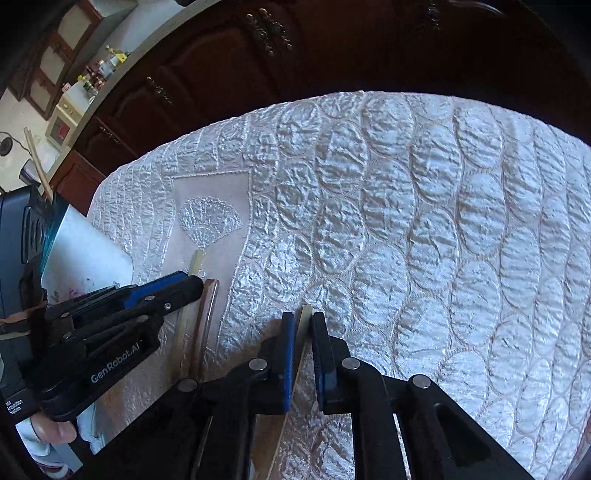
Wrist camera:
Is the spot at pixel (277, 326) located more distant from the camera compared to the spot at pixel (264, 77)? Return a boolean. False
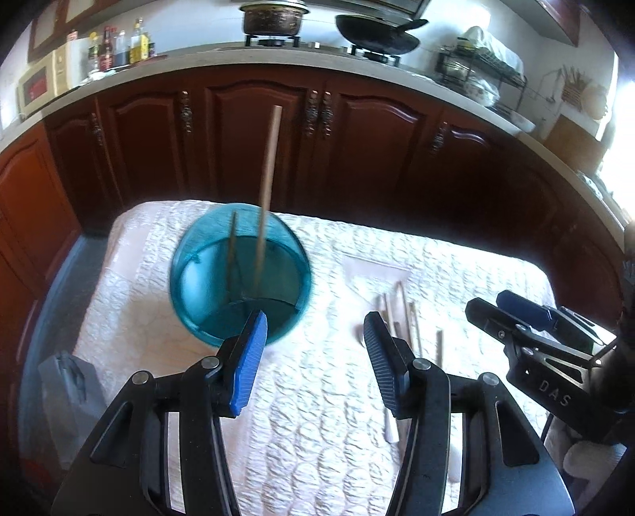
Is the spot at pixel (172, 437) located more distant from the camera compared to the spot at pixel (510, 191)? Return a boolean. False
